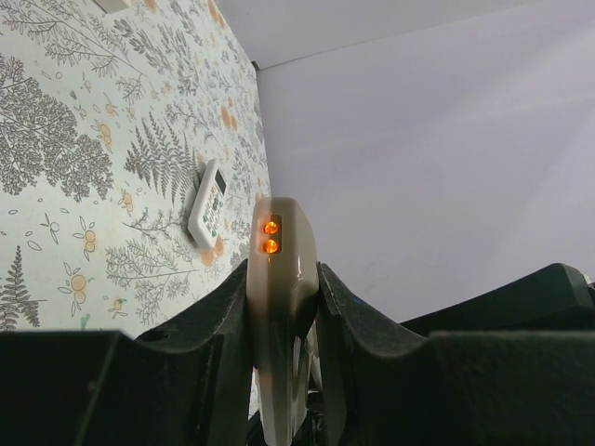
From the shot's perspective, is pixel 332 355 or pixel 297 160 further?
pixel 297 160

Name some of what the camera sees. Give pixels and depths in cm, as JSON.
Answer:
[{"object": "remote control", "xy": [280, 308], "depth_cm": 10.4}]

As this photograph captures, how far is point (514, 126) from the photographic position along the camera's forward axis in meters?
0.79

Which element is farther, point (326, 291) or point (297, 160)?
point (297, 160)

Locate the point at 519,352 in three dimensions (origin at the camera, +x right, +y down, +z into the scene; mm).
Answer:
(21, 12, 33)

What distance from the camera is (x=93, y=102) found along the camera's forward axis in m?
0.30

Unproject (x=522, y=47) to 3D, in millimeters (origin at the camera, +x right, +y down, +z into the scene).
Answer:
(518, -399, 805)

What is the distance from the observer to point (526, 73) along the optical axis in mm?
795

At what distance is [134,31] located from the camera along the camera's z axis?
0.38 m

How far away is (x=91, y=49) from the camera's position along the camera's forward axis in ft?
1.00

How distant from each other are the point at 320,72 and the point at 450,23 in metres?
0.32

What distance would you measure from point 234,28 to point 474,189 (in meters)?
0.63

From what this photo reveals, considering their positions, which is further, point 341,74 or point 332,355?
point 341,74

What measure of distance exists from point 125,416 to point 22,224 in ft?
0.76

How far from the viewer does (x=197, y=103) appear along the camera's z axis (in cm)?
50.8

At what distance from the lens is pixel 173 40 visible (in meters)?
0.46

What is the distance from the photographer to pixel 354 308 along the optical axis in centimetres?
9.5

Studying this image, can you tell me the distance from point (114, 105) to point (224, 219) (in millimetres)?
242
